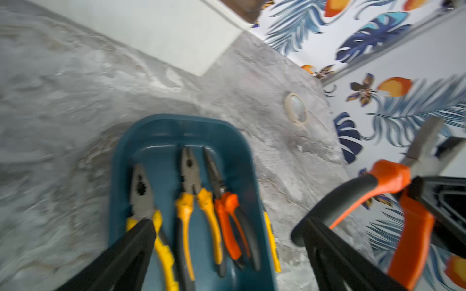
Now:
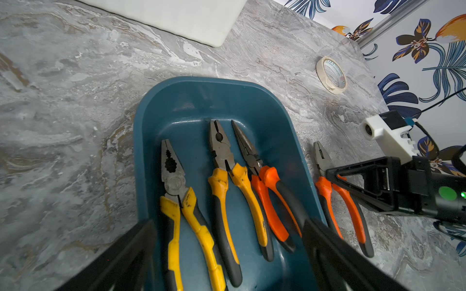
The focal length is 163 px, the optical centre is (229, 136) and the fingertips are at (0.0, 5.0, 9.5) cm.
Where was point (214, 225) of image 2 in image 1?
[176, 246]
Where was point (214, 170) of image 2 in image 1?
[181, 194]
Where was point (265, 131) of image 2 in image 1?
[231, 160]
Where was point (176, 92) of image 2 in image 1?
[156, 124]
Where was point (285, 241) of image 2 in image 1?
[237, 260]
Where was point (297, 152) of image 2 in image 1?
[254, 183]
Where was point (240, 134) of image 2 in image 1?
[209, 161]
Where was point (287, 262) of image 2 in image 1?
[237, 278]
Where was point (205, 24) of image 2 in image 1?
[191, 57]
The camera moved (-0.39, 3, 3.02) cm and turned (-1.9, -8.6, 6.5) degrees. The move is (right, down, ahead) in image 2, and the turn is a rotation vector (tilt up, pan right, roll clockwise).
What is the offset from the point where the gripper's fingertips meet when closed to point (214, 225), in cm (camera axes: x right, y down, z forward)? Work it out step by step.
Same point in image 1: (176, 246)
Lens distortion: small, but non-square pixels can throw off triangulation
Depth ≈ 16.9 cm
Right of the camera ≈ -1.5 cm
Down from the camera ≈ 8.7 cm
Offset = (right, down, depth) − fingertips = (-1.5, 8.7, 16.9) − (0.0, 5.0, 9.5) = (-1.5, 3.7, 7.4) cm
Between the fingers? no
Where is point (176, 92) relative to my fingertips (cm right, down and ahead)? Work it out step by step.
Same point in image 1: (156, 124)
Lens distortion: small
Without the rotation = (156, 124) rotated by (1.9, 8.6, -6.5) degrees = (182, 126)
Shift in y = 126 − 92 = 34 px
Pixels from centre = 126 − 136 = -10 px
Depth = (focal length × move down − pixels from centre × move ahead) ÷ shift = (163 × 3 − (-10) × 3.02) ÷ 34 = (489 − (-30.2)) ÷ 34 = 519.2 ÷ 34 = 15.3 cm
Right of the camera ≈ -5.0 cm
Down from the camera ≈ -3.8 cm
Offset = (right, down, depth) − fingertips = (-5.0, -3.8, 15.3) − (0.0, 5.0, 9.5) = (-5.0, -8.8, 5.8) cm
Between the fingers? no
